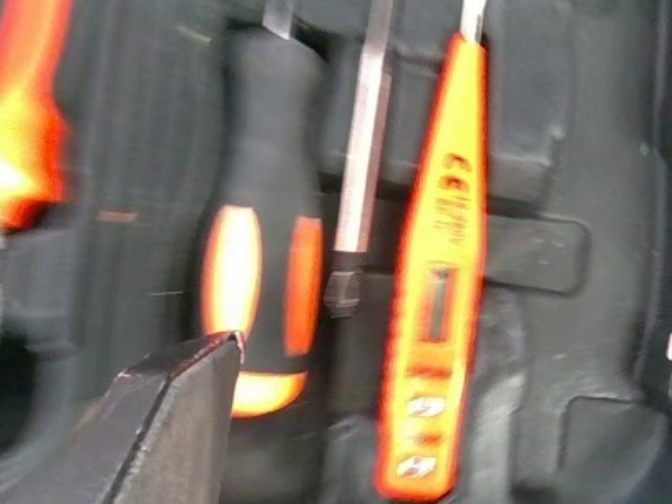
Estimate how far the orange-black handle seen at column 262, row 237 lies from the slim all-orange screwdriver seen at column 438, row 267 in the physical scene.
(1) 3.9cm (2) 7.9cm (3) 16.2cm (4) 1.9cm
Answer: (1)
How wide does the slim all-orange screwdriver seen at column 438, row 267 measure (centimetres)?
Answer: 1.9cm
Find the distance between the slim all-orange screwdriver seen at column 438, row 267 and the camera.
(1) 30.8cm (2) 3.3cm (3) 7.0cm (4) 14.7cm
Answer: (4)
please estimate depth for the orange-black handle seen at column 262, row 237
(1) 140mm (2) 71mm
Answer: (1)
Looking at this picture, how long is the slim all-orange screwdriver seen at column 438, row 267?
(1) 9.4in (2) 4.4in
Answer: (2)
